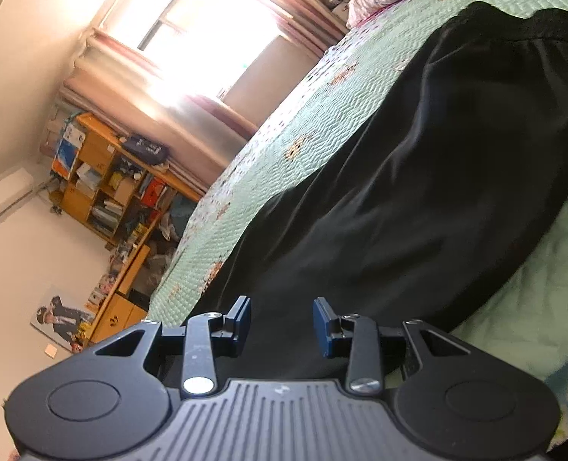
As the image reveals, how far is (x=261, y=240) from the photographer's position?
39.8cm

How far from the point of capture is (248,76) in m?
2.296

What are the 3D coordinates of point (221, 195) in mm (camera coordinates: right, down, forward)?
(-278, -158, 1254)

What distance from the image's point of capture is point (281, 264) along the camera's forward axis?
33.2cm

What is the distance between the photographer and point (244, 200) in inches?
29.01

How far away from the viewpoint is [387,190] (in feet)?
0.746

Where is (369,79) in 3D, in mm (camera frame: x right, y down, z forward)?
(174, -309, 506)

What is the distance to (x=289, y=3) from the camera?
6.117ft

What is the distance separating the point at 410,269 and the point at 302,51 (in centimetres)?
256.6

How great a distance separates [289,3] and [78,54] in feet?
6.907

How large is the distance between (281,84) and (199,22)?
134.1cm

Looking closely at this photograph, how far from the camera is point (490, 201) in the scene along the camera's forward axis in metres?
0.138

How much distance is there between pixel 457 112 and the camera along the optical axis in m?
0.172

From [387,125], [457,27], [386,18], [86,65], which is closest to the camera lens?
[457,27]

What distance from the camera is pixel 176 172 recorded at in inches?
97.50

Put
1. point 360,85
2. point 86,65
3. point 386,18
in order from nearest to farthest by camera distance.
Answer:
point 360,85
point 386,18
point 86,65

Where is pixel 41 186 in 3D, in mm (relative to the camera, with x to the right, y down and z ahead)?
(-2621, -489, 2225)

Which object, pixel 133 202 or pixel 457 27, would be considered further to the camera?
pixel 133 202

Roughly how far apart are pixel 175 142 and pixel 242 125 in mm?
631

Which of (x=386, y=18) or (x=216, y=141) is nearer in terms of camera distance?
(x=386, y=18)

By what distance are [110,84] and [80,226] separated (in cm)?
146.0

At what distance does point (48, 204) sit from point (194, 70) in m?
2.056
